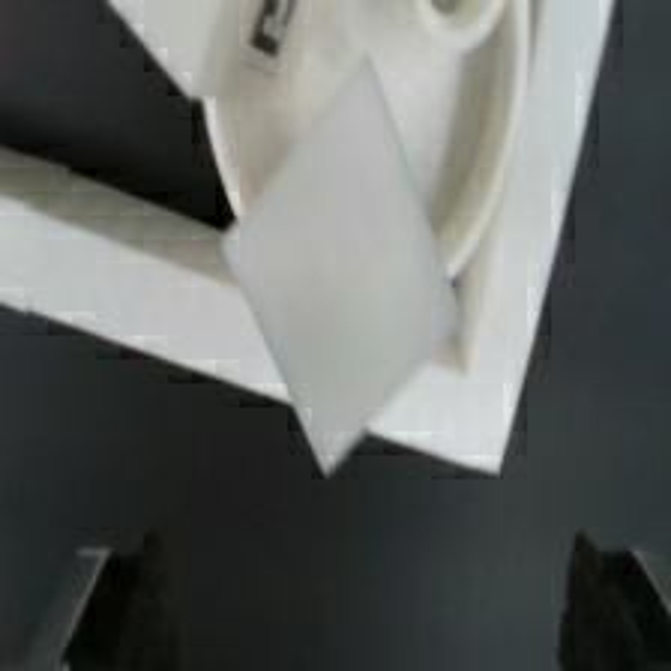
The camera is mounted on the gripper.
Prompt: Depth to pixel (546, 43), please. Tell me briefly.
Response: 0.145 metres from the camera.

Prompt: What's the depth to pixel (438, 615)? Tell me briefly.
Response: Estimated at 0.230 metres.

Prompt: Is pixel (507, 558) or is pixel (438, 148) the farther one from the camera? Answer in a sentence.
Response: Pixel (507, 558) sits farther back.

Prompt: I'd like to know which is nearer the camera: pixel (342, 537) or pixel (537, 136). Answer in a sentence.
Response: I'd say pixel (537, 136).

